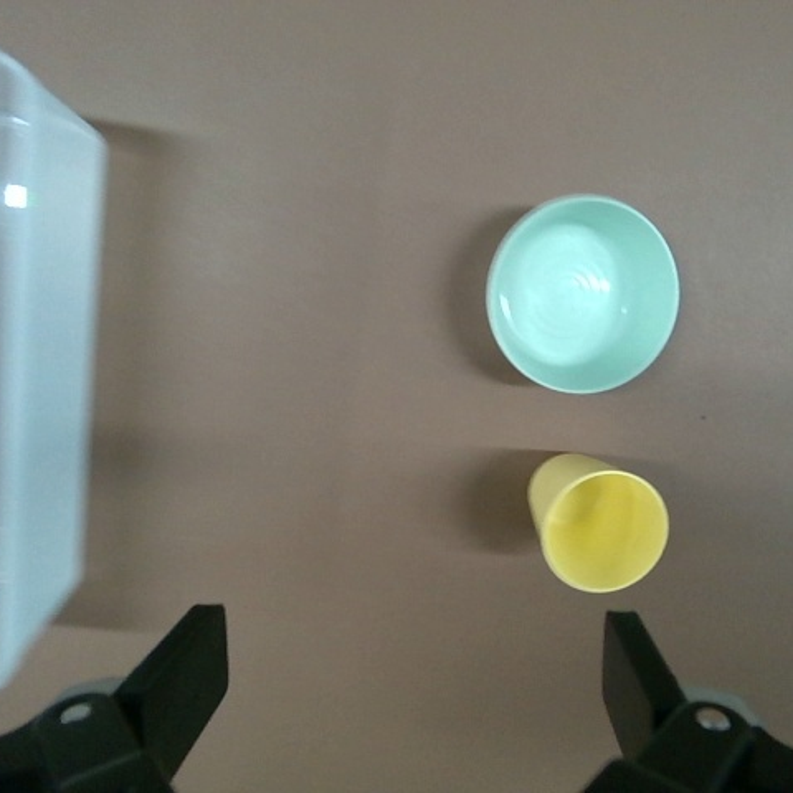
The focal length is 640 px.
If a tool sits on the right side of the yellow cup in the camera's view and pushes it sideways, will the yellow cup move away from the gripper? -> no
The yellow cup lands on which side, right or left, if the image is flipped top-to-bottom? -> right
Which half of the photo, left or right, would you crop off to get rid of the mint green bowl at (580, 280)? -> right
Stitching this image onto the right end of a panorama, would the mint green bowl at (580, 280) sit nearer the stitch line than the far edge? -> no
